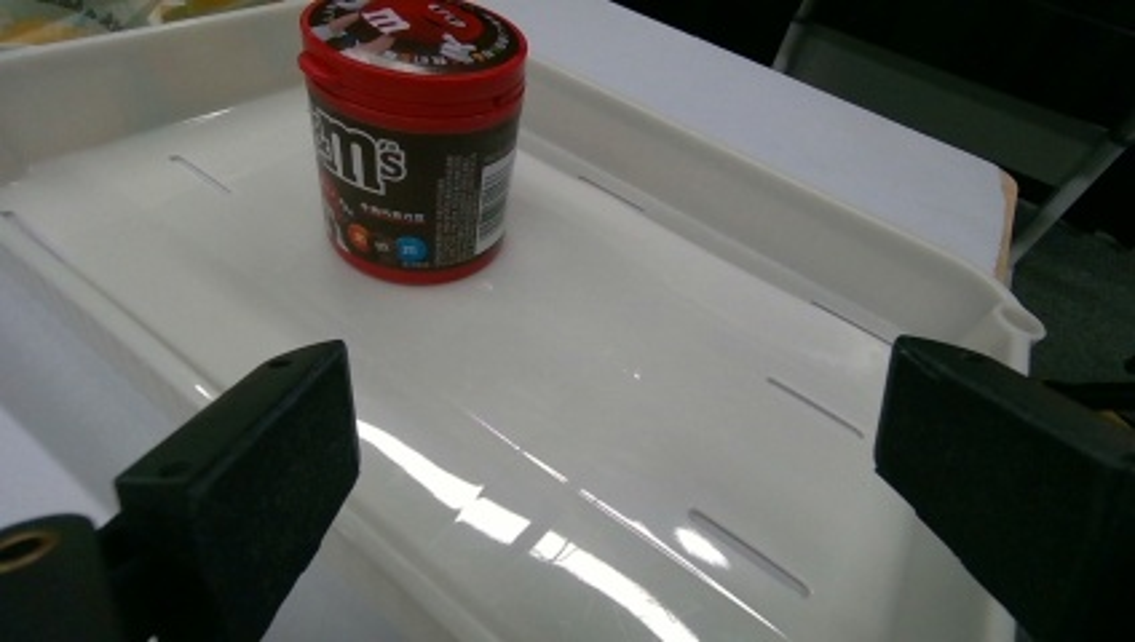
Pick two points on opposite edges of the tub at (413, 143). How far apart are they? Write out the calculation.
True size ≈ 6.0 cm
Edge pixels: (314, 141), (515, 141)
Apparent size = 515 - 314 = 201 px
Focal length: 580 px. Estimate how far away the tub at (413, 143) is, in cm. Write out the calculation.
Depth = focal length * true size / apparent size = 580 * 6.0 / 201 = 17.3 cm
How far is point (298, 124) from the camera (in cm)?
25.9
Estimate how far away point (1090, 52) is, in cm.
137.1
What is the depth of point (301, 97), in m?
0.27
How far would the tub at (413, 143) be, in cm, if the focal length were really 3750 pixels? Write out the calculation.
Depth = focal length * true size / apparent size = 3750 * 6.0 / 201 = 111.9 cm
